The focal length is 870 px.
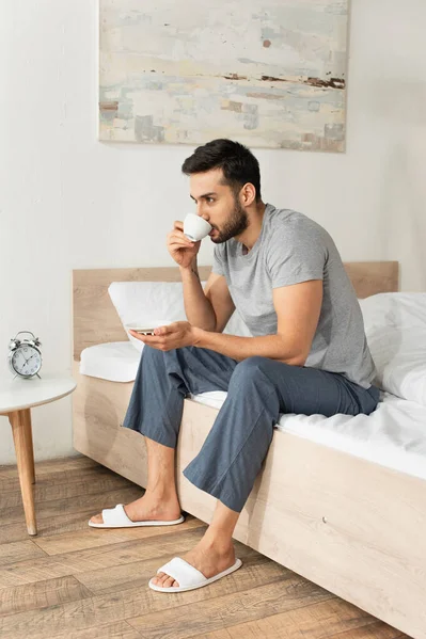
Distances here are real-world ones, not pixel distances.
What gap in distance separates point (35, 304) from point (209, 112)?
0.98 m

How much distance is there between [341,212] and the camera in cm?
366

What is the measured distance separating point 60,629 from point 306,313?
0.93 meters

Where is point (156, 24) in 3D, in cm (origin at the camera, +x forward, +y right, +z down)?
(315, -21, -107)

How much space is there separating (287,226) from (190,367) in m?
0.49

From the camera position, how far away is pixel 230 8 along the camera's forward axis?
129 inches

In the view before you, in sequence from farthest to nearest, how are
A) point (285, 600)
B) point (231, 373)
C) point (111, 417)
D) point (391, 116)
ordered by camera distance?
1. point (391, 116)
2. point (111, 417)
3. point (231, 373)
4. point (285, 600)

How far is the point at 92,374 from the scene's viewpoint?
298cm

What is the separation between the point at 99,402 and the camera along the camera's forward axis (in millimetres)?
2973

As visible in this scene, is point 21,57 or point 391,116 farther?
point 391,116

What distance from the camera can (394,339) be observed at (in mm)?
2746

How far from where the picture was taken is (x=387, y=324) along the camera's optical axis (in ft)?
9.36

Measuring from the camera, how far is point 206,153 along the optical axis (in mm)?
2304

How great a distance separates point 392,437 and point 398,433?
100 mm

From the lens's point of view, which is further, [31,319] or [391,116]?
[391,116]

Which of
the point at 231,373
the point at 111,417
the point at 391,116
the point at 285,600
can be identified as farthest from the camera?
the point at 391,116

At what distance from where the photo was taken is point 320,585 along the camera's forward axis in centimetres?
196

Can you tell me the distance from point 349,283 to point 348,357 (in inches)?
8.0

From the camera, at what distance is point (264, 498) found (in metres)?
2.14

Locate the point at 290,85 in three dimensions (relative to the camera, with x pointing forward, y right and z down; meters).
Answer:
(3.45, 0.31, -0.93)

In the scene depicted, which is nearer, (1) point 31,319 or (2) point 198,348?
(2) point 198,348

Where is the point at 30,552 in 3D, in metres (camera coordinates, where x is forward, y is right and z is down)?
(2.29, -0.48, 0.61)

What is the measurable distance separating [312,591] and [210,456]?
40 cm
